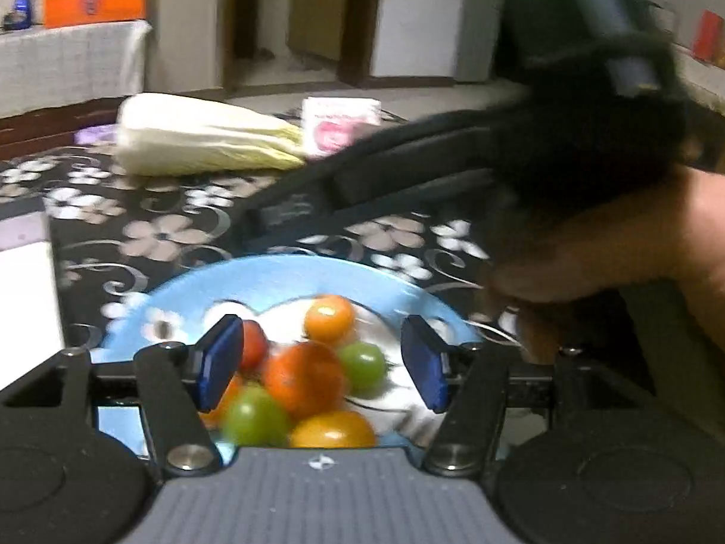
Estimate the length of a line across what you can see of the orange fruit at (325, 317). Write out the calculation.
True span ≈ 2.7 cm
Edges: (306, 312), (353, 326)
Apparent span = sqrt((353 - 306)^2 + (326 - 312)^2) = 49 px
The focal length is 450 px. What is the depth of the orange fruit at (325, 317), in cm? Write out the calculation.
Depth = focal length * true span / apparent span = 450 * 2.7 / 49 = 24.8 cm
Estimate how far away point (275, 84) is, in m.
2.738
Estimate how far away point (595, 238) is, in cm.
9.7
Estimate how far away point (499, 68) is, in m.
3.746
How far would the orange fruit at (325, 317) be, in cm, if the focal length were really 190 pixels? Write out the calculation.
Depth = focal length * true span / apparent span = 190 * 2.7 / 49 = 10.5 cm
